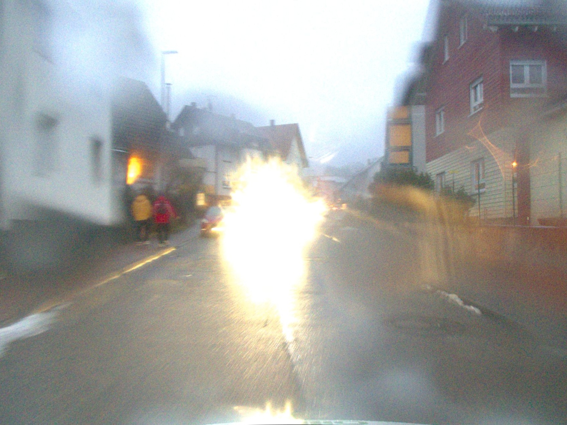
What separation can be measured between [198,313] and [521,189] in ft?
37.9

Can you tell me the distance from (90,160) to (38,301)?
816cm

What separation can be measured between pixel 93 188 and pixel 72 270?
4.10 m

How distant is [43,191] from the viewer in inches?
495

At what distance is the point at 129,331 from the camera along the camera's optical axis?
6935mm

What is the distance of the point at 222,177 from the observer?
6327cm

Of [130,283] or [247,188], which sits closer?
[130,283]

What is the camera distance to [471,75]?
2076 cm

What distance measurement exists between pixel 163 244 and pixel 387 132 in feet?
69.5

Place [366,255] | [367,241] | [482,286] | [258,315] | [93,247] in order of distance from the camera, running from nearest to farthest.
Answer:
[258,315], [482,286], [93,247], [366,255], [367,241]

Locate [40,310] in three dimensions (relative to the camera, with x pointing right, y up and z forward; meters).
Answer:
(-3.33, -1.28, 7.91)

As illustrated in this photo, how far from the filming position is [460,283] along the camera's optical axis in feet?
36.1

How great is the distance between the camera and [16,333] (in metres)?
6.79

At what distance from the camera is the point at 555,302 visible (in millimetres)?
8720

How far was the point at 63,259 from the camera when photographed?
1376 cm

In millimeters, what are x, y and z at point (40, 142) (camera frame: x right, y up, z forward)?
(-5282, 1450, 12502)

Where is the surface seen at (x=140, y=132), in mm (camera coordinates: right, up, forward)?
(-8106, 4303, 32623)

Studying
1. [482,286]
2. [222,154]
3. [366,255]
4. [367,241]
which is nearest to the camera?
[482,286]

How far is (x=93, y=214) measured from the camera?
15.9 m

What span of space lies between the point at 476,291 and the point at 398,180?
14.8m

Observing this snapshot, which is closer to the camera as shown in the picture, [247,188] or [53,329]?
[53,329]

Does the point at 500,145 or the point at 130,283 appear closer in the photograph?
the point at 130,283

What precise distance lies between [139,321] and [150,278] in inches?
172
